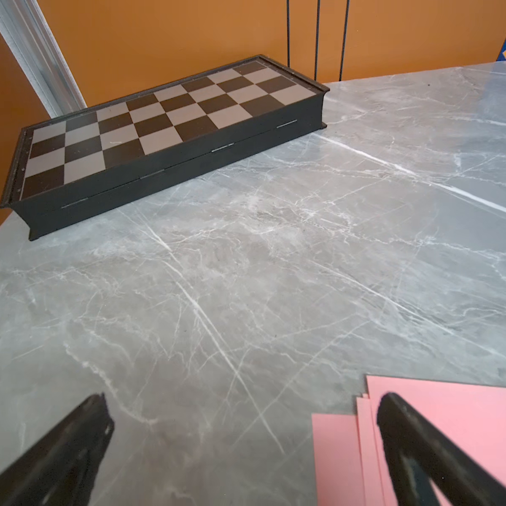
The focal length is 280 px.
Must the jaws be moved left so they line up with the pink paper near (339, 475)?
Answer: no
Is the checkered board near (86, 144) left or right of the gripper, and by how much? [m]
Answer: 0.155 m left
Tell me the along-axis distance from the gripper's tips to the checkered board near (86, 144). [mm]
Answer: about 230 mm
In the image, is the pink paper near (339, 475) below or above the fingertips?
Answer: below
